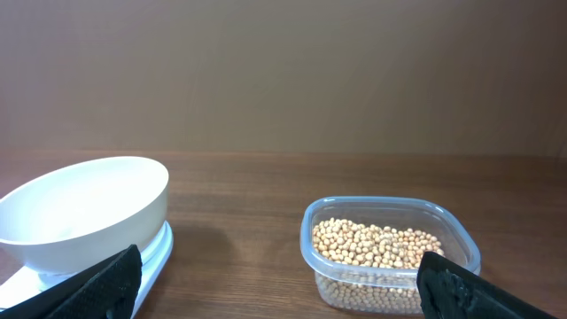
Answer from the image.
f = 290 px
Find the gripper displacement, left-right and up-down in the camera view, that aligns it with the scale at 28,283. Left: 265 mm and down: 172 mm
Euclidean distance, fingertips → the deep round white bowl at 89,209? 363 mm
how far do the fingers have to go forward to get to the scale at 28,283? 144 mm
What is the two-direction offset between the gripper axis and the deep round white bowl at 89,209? Left: 245 mm and down: 138 mm
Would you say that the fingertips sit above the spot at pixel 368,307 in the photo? Yes
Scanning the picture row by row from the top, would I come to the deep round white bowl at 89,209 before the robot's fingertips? Yes
